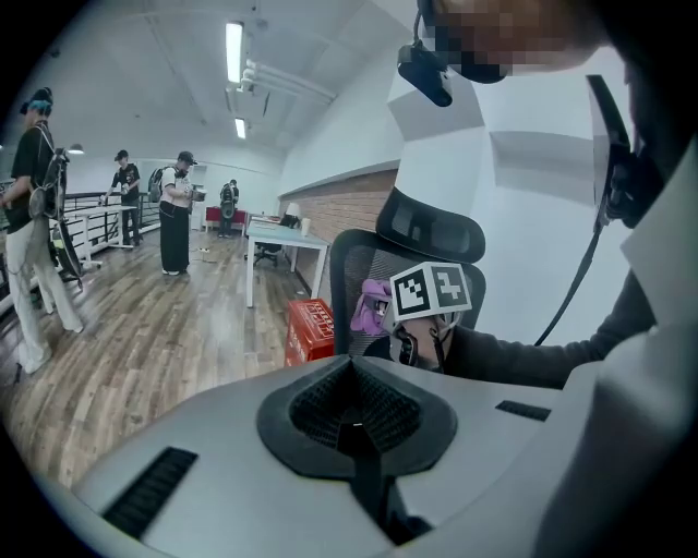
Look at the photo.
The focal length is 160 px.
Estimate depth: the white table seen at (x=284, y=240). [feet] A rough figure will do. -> 5 feet
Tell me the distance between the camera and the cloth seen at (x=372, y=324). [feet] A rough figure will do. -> 1 foot
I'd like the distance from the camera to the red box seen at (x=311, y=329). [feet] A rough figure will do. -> 2 feet
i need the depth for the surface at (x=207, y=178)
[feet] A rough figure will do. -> 11 feet
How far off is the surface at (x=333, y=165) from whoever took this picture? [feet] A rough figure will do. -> 5 feet
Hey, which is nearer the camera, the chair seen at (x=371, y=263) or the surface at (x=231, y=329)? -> the chair seen at (x=371, y=263)
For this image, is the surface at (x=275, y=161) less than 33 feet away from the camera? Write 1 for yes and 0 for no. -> 1
